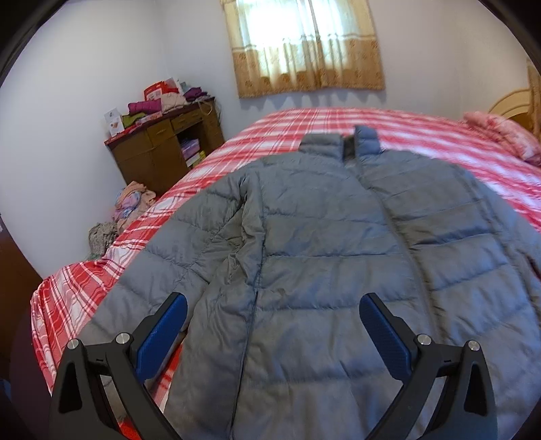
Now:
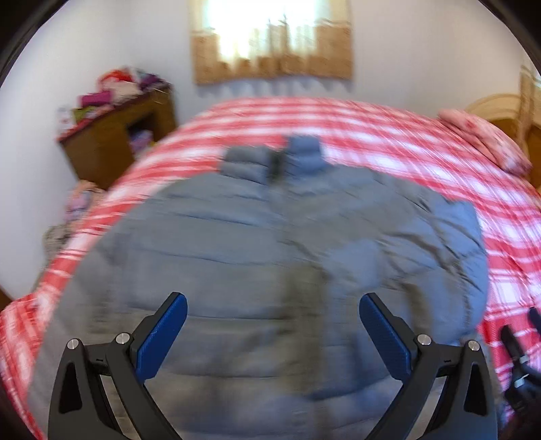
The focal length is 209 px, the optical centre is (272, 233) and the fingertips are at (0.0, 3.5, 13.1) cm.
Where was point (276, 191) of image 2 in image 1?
[350, 164]
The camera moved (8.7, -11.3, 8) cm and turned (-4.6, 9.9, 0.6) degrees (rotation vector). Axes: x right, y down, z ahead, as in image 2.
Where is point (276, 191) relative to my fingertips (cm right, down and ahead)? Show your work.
In image 1: (350, 164)
Lens distortion: too large to triangulate
Depth by eye ≈ 34.0 cm
Right of the camera = (x − centre x) × depth / focal length = (276 − 272) × 34.0 / 209 = 0.7 cm
Down from the camera = (y − centre y) × depth / focal length = (191 − 233) × 34.0 / 209 = -6.8 cm
From the fingertips = (right, down, depth) − fingertips = (0.7, -6.8, 34.0) − (0.0, 3.5, 13.1) = (0.7, -10.3, 20.9) cm
Would the fingertips close on that exact spot? no
